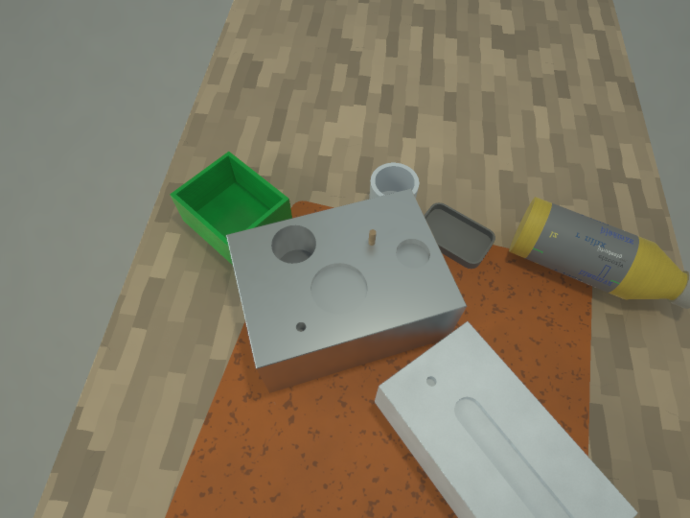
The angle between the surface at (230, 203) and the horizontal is 0 degrees.
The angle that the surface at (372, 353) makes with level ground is 90 degrees.
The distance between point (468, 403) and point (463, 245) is 17 cm.
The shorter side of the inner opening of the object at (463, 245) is 4 cm.
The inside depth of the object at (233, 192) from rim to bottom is 4 cm.
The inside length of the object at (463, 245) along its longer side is 7 cm.
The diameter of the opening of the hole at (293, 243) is 4 cm.
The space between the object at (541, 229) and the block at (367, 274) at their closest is 8 cm.
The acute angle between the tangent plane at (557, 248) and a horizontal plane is 56 degrees.
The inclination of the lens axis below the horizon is 61 degrees.
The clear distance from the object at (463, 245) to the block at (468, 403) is 8 cm.
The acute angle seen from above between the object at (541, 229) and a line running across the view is 27 degrees.
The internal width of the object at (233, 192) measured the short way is 6 cm.
